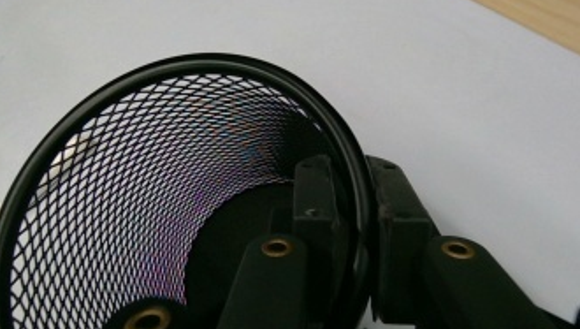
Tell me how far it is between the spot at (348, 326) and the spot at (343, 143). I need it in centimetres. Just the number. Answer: 4.1
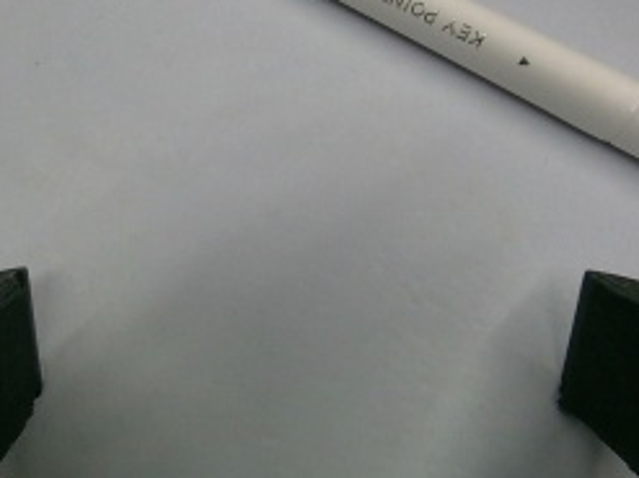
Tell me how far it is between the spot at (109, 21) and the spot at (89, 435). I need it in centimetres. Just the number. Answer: 9.9
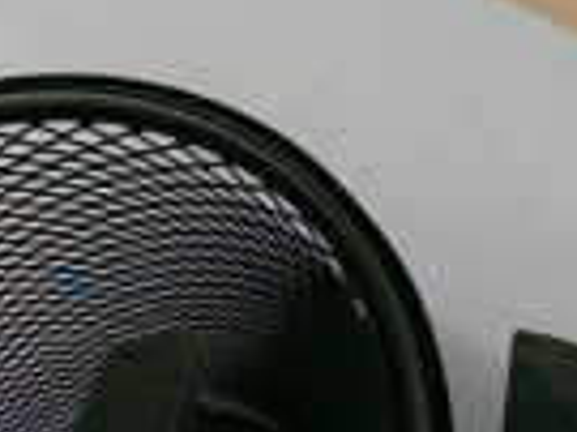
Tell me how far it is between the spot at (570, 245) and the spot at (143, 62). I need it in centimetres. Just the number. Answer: 11.8
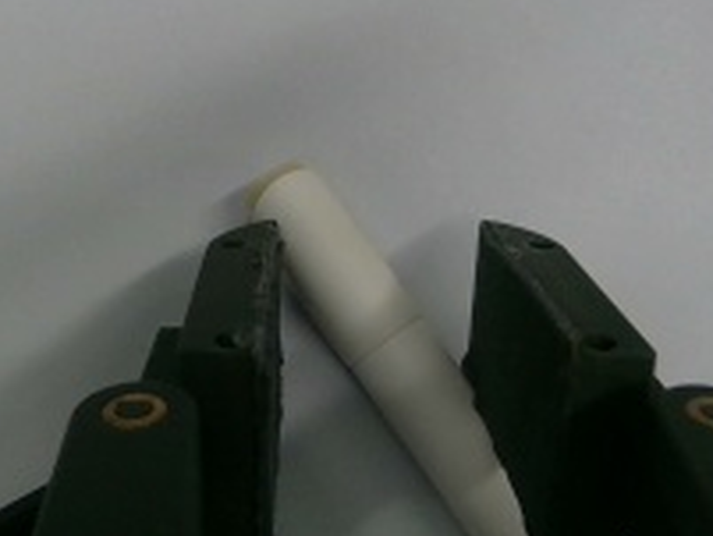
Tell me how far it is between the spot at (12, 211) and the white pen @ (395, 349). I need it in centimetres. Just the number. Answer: 6.3
